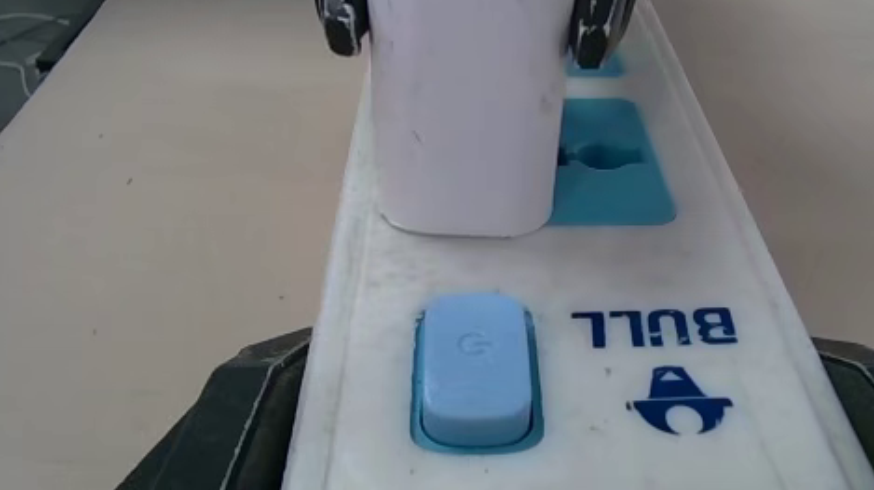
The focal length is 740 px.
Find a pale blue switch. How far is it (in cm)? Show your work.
Position in the image: (472, 354)
Opposite edges: (418, 371), (532, 371)
Span in the image = 532 − 418 = 114 px
Physical span ≈ 1.1 cm
Depth = focal length × physical span / span in the image = 740 × 1.1 / 114 = 7.1 cm
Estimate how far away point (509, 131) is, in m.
0.084
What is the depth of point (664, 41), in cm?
13.8
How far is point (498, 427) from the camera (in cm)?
6.8
